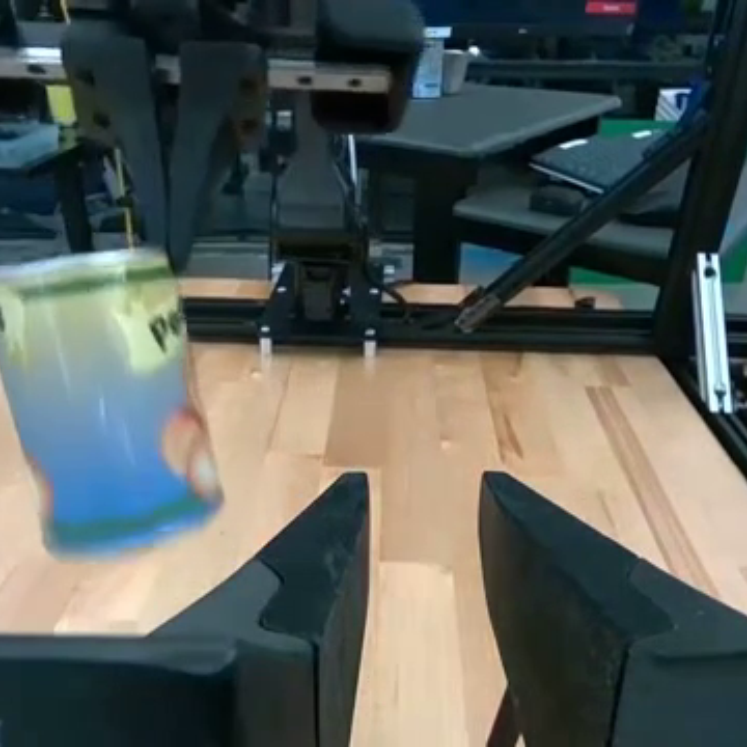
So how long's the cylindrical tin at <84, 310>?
0.098 m.
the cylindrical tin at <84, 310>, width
0.059 m.
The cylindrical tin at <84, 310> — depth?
0.211 m.
